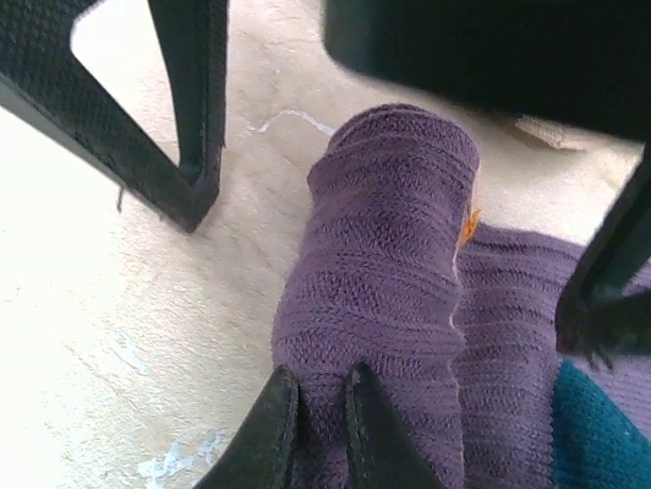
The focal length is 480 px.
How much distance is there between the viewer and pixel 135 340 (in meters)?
0.11

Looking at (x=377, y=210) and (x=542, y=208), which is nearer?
(x=377, y=210)

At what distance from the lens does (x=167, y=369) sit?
109mm

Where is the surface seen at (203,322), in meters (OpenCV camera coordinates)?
(-0.029, 0.019, 0.116)

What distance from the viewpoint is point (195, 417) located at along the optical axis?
107 millimetres

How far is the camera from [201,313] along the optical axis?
117mm

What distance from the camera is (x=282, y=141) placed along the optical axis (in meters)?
0.14

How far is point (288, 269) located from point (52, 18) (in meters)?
0.08

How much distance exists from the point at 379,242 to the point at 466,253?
0.05 meters

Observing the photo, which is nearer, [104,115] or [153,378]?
[104,115]

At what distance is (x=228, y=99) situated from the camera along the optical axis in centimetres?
14.5

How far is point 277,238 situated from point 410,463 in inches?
3.09

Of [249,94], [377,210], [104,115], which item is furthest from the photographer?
[249,94]

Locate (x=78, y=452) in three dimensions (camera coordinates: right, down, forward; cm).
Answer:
(-5.1, 4.3, 9.8)

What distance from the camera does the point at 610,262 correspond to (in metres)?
0.10

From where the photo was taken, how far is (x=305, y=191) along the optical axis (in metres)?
0.14

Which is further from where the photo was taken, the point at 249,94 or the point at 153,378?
the point at 249,94

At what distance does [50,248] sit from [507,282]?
4.59 inches

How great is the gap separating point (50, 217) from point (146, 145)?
0.156 ft

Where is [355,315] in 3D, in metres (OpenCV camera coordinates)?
(0.006, 0.013, 0.090)

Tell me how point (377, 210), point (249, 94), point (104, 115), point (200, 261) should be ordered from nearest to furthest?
point (104, 115) → point (377, 210) → point (200, 261) → point (249, 94)

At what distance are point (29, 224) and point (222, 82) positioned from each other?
5.9 centimetres

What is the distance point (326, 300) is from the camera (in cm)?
9.1
